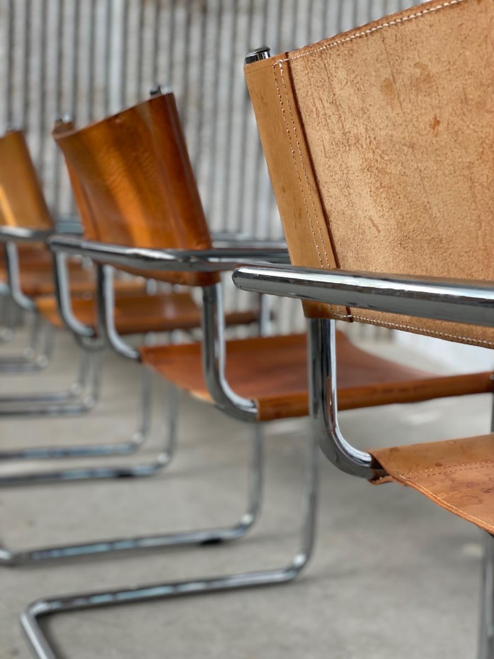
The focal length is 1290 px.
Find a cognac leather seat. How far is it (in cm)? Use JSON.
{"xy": [141, 312], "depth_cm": 298.7}
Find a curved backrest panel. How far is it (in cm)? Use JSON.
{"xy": [138, 182], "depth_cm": 200.4}
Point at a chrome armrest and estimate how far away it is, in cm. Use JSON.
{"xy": [168, 256], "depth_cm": 185.0}
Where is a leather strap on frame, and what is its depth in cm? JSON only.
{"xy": [290, 172], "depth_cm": 151.3}
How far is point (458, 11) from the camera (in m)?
1.250
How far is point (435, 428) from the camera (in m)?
3.533
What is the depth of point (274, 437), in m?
3.410
